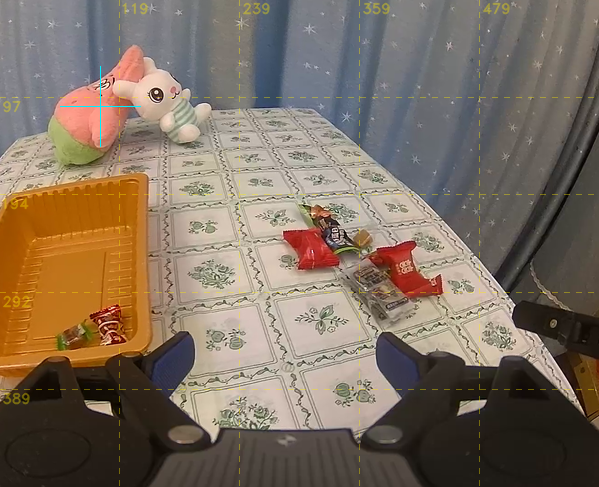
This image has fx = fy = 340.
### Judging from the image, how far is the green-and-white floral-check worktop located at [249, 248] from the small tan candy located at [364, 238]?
approximately 15.1 centimeters

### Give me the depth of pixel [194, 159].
approximately 57.4 centimeters

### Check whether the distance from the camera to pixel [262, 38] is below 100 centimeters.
yes

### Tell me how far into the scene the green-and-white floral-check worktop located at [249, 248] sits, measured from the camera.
approximately 42.1 centimeters

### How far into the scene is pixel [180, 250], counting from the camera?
approximately 40.3 centimeters

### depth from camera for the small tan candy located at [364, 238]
approximately 44.5 centimeters

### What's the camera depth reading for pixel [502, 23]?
approximately 75.0 centimeters

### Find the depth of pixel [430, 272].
approximately 43.1 centimeters

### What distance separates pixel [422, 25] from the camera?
approximately 75.2 centimeters

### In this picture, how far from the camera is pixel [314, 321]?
approximately 34.9 centimeters

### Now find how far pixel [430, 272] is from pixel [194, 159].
approximately 43.1 centimeters

